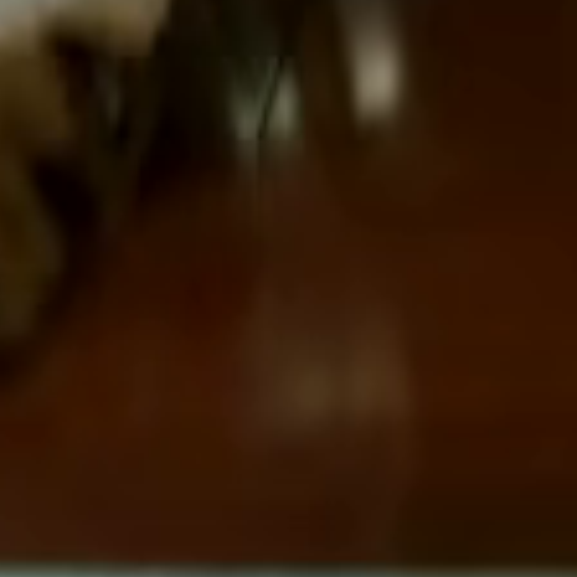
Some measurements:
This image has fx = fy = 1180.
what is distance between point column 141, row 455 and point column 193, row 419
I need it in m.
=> Roughly 0.09 metres.
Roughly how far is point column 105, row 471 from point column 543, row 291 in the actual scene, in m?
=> 0.65 metres or so.
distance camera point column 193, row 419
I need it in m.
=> Approximately 1.69 metres.
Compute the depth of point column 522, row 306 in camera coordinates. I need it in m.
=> Somewhere near 1.53 metres.
